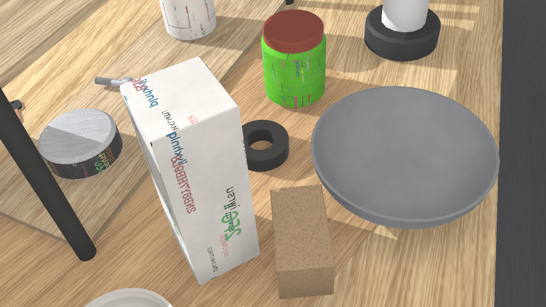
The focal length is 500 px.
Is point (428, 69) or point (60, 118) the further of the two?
point (428, 69)

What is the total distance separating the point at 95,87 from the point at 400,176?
1.324ft

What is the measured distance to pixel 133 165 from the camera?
1.857 ft

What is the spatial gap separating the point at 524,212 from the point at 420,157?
0.903m

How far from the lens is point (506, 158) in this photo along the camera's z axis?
1.427 m

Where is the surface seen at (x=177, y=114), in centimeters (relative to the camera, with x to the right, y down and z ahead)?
(-6.5, -2.7, 34.4)

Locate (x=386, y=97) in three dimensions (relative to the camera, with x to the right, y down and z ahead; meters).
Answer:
(0.128, -0.064, 0.570)

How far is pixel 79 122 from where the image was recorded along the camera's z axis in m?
0.567

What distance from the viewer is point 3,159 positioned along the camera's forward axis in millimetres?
599

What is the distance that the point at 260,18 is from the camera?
2.459ft

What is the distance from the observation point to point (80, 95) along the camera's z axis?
0.653 metres

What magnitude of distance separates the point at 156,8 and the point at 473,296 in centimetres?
62.1

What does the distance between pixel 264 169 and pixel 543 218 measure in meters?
1.019

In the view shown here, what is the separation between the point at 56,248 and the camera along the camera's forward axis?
1.671 ft

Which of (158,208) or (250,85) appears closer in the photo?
(158,208)

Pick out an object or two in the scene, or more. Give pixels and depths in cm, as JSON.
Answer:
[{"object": "jar", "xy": [294, 58], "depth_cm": 56.7}, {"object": "bowl", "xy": [404, 156], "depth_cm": 55.9}, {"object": "box", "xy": [302, 242], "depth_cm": 43.7}]

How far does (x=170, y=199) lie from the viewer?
37.3 centimetres

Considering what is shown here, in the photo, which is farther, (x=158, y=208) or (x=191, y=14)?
(x=191, y=14)
